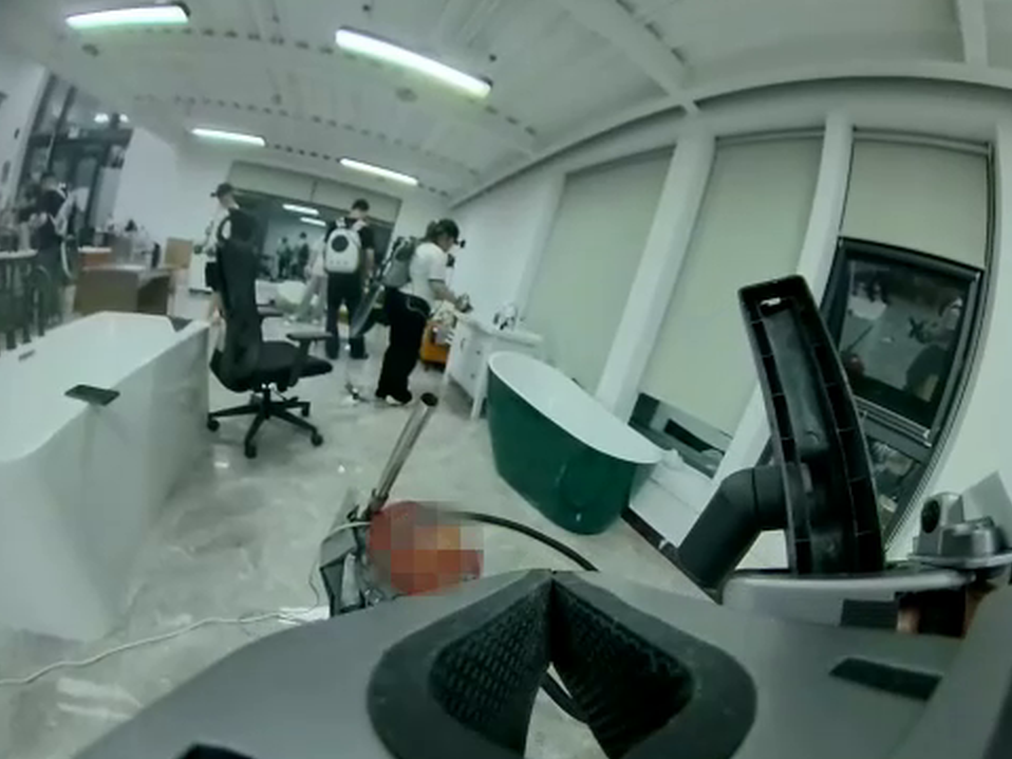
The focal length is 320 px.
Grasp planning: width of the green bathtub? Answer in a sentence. Edge to edge, the green bathtub spans 968 mm.
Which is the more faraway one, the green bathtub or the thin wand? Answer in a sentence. Comparing the green bathtub with the thin wand, the object at greater depth is the green bathtub.
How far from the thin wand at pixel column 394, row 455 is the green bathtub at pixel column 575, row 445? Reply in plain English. Straight-line distance, the green bathtub to the thin wand: 995 mm.
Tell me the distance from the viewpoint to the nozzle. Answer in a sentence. From where the picture was taken, the nozzle is about 137 mm away.
